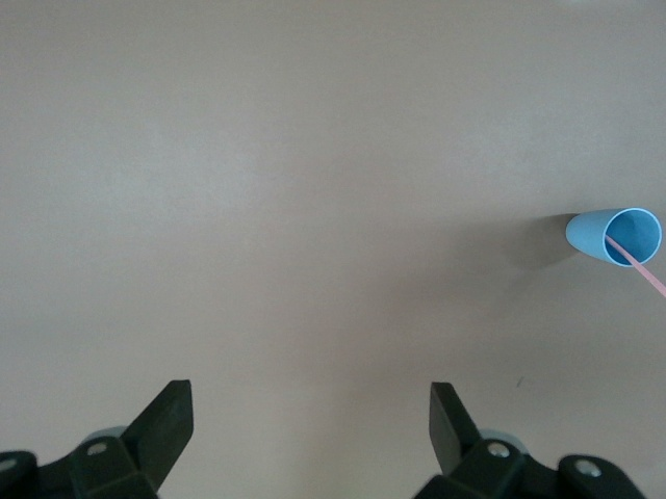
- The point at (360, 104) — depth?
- 0.581 m
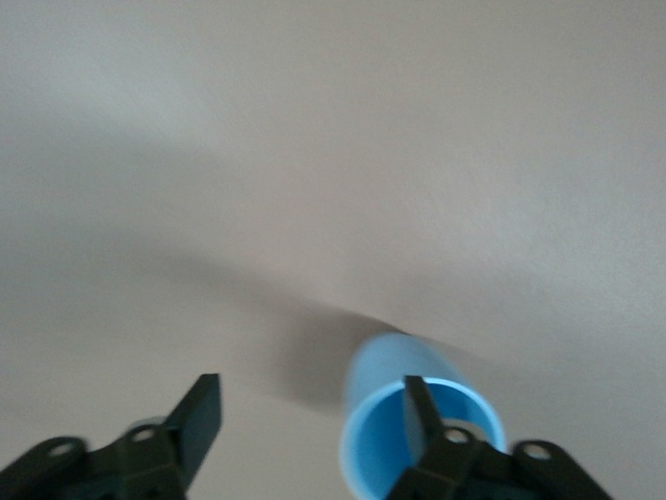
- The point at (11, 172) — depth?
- 0.272 m
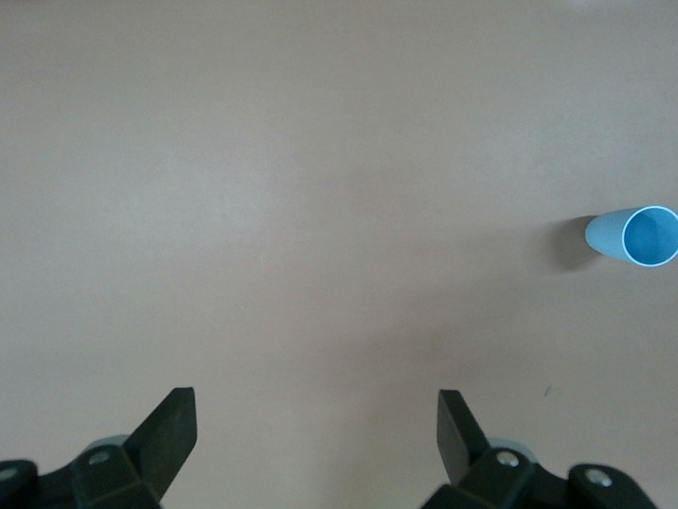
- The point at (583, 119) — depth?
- 0.598 m
